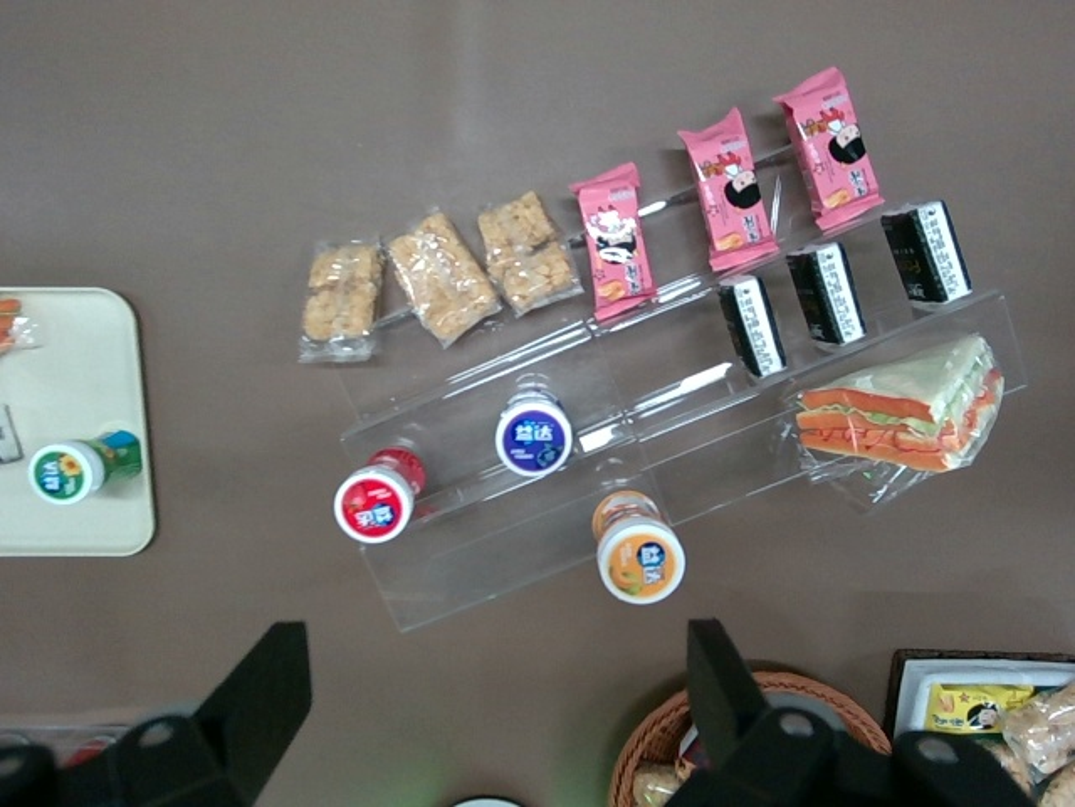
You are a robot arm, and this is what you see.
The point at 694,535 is 0.00 m above the table.
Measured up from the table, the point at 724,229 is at 0.06 m.
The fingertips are 0.48 m off the table.
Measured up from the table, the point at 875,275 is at 0.02 m.
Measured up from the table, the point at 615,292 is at 0.06 m.
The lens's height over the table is 0.63 m.
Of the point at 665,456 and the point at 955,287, the point at 665,456 is lower.
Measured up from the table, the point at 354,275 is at 0.03 m.
